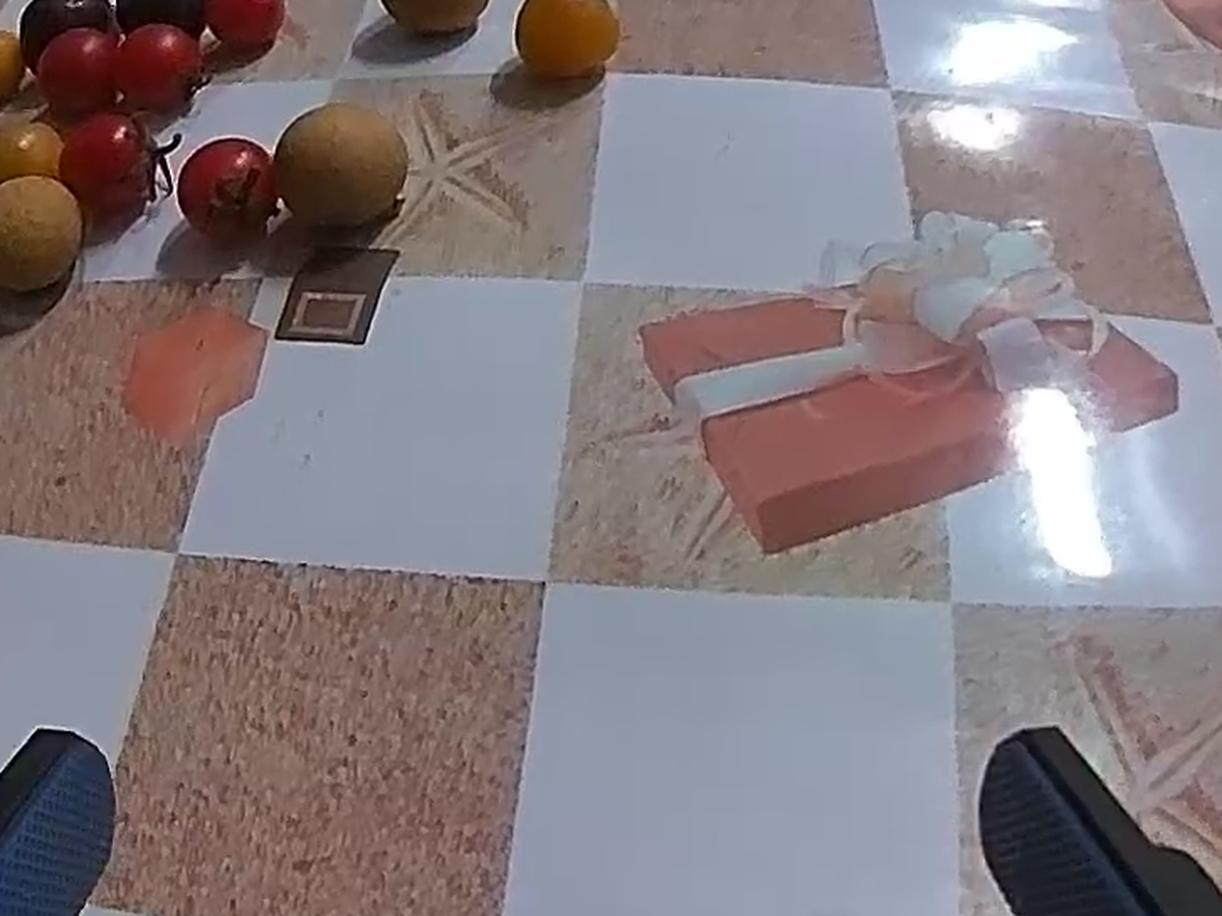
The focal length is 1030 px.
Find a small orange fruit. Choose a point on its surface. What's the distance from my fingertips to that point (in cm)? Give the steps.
Where the fingertips would meet: pixel (551, 732), depth ≈ 12.9 cm
Small orange fruit: pixel (563, 31), depth ≈ 21.6 cm
Forward = object depth - fingertip depth = 21.6 - 12.9 = 8.7 cm
Right of the fingertips ≈ 0.4 cm
Down from the fingertips ≈ -12.9 cm
Straight-line distance = √(forward² + right² + down²) = √(8.7² + 0.4² + (-12.9)²) = 15.6 cm
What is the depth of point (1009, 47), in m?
0.23
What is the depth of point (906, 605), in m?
0.16
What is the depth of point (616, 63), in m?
0.23
